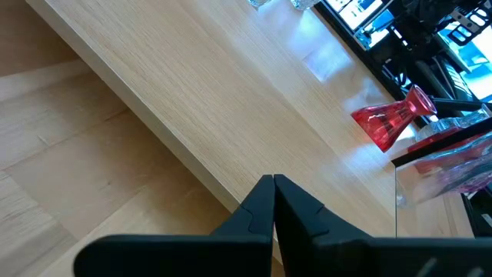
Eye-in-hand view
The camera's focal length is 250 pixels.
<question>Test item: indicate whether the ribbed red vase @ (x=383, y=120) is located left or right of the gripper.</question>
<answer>Right</answer>
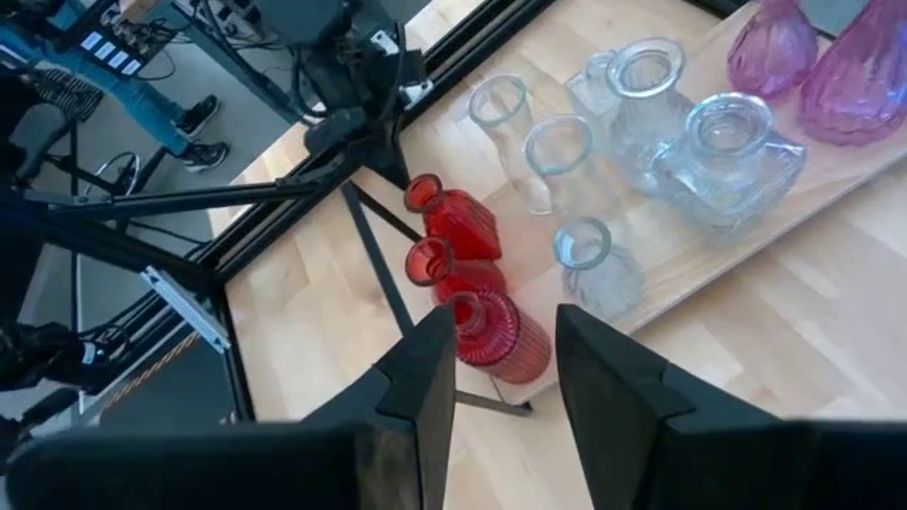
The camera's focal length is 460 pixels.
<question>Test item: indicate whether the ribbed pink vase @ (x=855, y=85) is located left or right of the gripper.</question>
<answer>Right</answer>
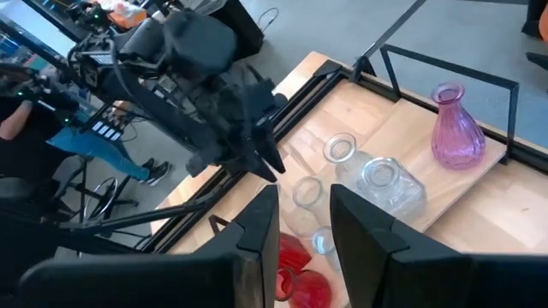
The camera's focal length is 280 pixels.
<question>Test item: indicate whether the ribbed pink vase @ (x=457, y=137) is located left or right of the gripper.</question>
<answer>Right</answer>
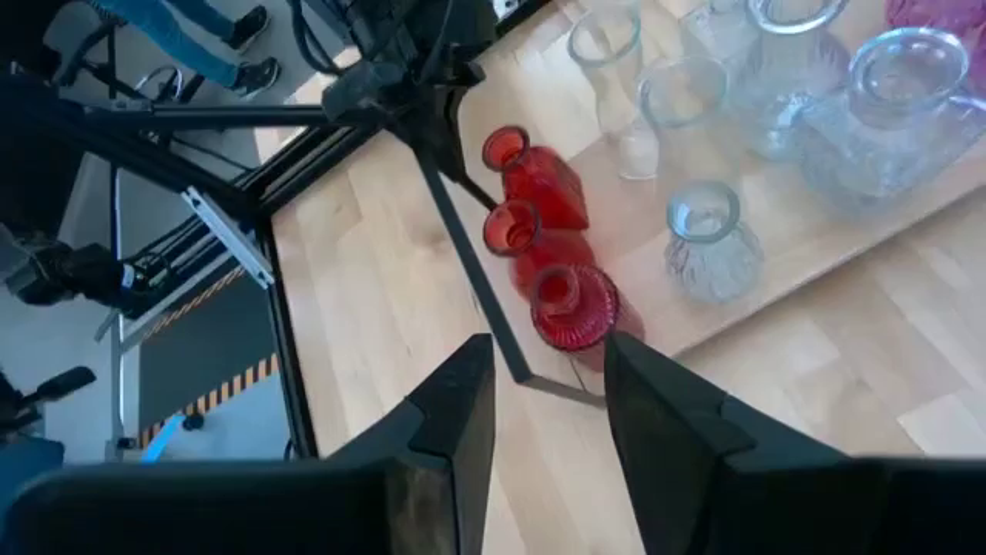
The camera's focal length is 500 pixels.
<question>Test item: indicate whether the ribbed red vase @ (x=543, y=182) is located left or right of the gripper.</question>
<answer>Right</answer>
